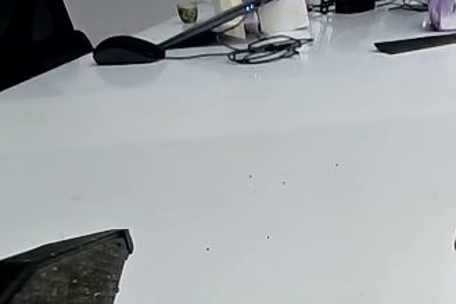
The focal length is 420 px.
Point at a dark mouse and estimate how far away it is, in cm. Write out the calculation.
Position in the image: (118, 49)
Edge pixels: (94, 50), (164, 50)
Apparent size = 164 − 94 = 70 px
True size ≈ 9.8 cm
Distance = focal length × true size ÷ apparent size = 420 × 9.8 ÷ 70 = 58.8 cm
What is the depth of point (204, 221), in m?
0.21
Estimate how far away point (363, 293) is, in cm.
15.7
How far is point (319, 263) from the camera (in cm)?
17.5
